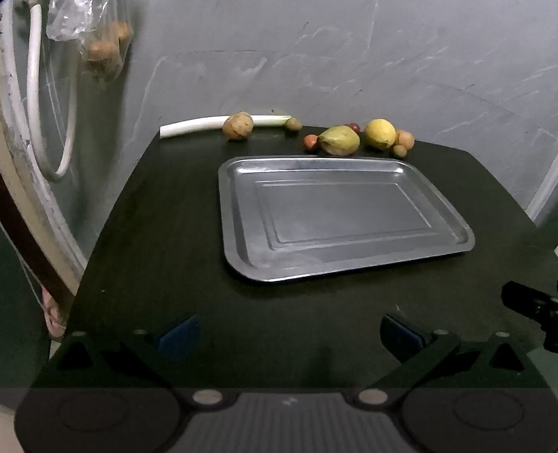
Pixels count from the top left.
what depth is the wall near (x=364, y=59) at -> 42.6 centimetres.
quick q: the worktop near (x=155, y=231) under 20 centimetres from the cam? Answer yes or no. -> No.
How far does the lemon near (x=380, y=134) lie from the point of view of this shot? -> 43.3 centimetres.
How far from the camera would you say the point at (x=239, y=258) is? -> 24.8 centimetres.
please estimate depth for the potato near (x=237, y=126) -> 41.2 centimetres.
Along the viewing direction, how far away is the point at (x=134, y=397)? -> 5.1 centimetres.
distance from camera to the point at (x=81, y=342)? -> 7.6 centimetres.
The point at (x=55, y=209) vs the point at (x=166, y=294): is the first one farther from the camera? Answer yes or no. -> Yes.
